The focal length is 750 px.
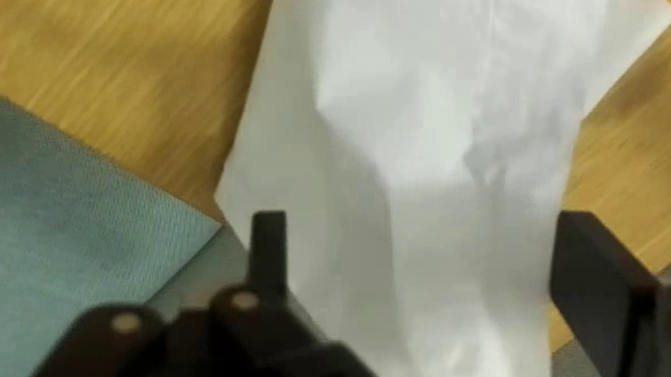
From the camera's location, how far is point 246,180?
0.205 metres

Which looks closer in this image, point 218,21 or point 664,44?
point 218,21

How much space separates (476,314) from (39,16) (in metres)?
0.126

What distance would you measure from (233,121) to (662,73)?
135 millimetres

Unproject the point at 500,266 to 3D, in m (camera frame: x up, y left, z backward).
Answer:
(-0.018, -0.038, -0.177)

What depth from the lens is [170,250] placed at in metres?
0.600

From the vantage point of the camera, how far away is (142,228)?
57.6cm

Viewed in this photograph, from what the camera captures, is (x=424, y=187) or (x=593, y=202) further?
(x=593, y=202)

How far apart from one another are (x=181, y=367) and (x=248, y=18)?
0.342 feet

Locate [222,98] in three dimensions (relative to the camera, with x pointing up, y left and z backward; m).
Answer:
(0.025, 0.031, -0.202)

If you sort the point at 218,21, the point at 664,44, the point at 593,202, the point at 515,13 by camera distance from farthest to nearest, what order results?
the point at 593,202
the point at 664,44
the point at 218,21
the point at 515,13

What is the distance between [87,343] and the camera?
10.8 cm

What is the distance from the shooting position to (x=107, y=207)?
0.553 meters

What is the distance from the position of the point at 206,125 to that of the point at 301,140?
0.034m

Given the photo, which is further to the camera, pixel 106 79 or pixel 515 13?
pixel 106 79

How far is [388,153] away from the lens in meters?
0.173

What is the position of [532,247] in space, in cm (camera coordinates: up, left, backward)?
(-1.3, -4.5, -17.6)

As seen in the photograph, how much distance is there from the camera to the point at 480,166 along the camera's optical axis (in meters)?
0.173

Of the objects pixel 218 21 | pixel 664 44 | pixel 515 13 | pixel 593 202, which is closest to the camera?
pixel 515 13

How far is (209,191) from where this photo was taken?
0.718ft

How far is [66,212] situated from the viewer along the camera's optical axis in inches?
21.39

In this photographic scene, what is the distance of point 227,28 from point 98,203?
1.284 feet

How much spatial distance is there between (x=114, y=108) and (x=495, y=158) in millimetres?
98
